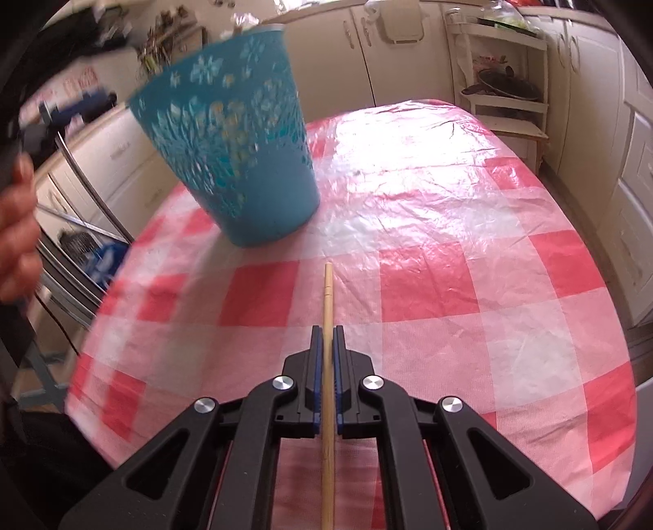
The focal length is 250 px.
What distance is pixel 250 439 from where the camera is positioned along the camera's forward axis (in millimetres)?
51

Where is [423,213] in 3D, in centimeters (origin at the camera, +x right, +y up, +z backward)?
(7.3, 4.5, -17.9)

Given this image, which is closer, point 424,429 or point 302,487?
point 424,429

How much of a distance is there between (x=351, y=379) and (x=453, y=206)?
158 mm

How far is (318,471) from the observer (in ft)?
0.299

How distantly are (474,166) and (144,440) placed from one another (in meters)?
0.364

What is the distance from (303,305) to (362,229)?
0.242 feet

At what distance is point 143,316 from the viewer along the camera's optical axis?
191 mm

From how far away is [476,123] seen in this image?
0.250 metres

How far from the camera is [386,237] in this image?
0.573ft

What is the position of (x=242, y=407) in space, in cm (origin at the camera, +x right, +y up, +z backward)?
(-2.6, -4.0, -6.5)

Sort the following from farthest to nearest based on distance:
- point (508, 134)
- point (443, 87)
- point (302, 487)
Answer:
point (443, 87)
point (508, 134)
point (302, 487)

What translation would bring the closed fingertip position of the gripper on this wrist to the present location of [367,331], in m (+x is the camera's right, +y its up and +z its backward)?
(0.021, 0.005, -0.005)

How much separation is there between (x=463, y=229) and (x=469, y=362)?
0.314ft

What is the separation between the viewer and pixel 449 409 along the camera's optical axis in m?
0.061

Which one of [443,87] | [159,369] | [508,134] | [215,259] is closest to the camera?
[159,369]

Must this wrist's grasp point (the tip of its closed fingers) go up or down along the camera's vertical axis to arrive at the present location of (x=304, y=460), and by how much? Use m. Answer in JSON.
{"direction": "down", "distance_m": 0.054}

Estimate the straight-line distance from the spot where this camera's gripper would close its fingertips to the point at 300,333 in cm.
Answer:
2.3

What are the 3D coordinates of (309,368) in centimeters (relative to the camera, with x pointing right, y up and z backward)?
(-0.7, -3.5, -8.6)

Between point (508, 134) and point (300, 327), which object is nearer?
point (300, 327)

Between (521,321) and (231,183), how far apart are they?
0.651ft

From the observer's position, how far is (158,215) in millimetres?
319

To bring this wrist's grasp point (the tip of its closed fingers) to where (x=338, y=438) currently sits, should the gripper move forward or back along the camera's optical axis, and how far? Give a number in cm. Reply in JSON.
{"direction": "back", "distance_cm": 2.9}

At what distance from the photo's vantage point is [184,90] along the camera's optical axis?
0.308 feet

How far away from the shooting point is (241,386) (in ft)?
0.430

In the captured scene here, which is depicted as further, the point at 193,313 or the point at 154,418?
the point at 193,313
